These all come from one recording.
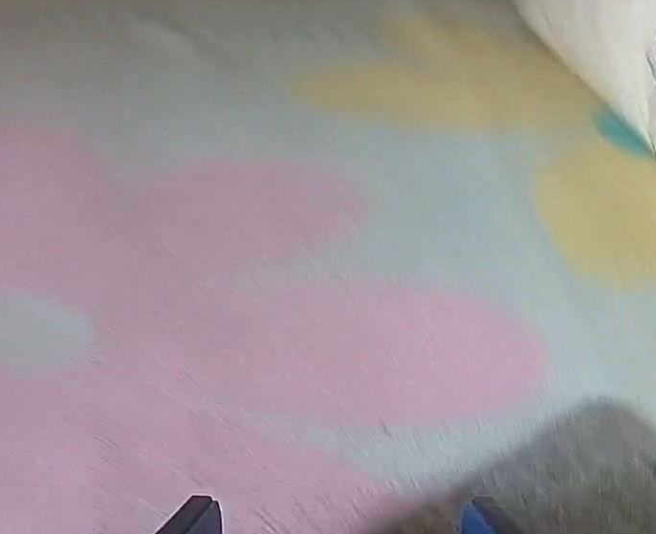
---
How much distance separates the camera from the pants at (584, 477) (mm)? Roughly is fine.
233 mm

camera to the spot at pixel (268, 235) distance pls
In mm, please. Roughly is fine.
301 mm

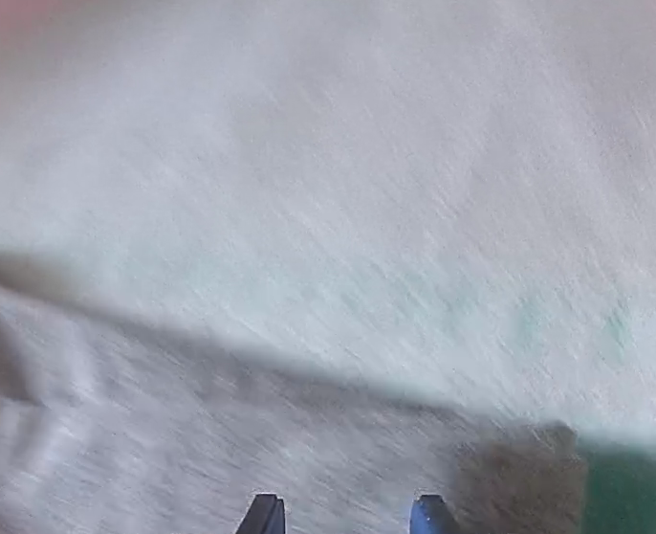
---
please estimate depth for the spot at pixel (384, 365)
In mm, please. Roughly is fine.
227 mm

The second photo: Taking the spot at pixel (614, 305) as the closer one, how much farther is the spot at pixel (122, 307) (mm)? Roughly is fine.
73 mm

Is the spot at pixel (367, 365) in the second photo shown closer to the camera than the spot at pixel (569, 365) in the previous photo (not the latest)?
Yes

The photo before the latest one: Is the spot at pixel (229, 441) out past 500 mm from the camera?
No

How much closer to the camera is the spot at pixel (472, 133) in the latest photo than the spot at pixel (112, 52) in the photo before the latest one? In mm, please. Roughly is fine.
89 mm

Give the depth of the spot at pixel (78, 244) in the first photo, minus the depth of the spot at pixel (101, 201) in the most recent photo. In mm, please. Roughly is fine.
-65 mm

